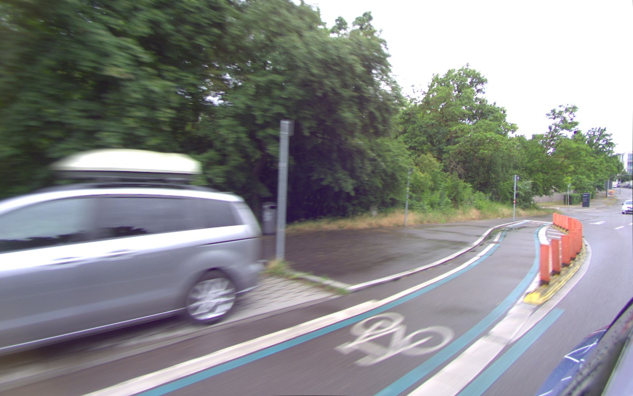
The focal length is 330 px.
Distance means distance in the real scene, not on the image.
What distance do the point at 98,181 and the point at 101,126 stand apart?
383 cm

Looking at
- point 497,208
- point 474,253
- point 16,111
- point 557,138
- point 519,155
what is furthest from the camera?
point 557,138

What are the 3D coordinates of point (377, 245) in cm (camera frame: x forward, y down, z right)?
(913, 136, 182)

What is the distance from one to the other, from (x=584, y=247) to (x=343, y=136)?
8098 mm

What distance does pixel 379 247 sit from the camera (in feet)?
29.3

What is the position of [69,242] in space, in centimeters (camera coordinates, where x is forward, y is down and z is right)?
(306, 43, -227)

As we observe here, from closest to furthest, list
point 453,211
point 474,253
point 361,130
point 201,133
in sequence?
point 474,253 → point 201,133 → point 361,130 → point 453,211

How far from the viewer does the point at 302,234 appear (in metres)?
10.9

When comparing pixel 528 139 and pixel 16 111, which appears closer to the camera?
pixel 16 111

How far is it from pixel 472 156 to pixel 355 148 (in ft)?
76.0

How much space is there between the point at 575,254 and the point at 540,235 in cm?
566

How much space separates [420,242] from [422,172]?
9.21 m

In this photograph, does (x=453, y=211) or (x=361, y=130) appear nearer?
(x=361, y=130)

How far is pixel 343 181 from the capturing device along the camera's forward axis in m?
11.3

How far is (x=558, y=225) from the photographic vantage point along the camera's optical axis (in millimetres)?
17900

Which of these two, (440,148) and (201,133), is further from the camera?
(440,148)

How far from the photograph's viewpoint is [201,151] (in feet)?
34.8

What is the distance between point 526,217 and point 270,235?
21053mm

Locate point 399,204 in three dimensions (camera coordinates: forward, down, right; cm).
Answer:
(1761, 53, 470)

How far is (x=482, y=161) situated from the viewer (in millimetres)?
29872

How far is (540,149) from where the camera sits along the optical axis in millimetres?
30204

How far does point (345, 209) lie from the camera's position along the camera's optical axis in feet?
49.3

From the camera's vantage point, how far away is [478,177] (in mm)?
29233
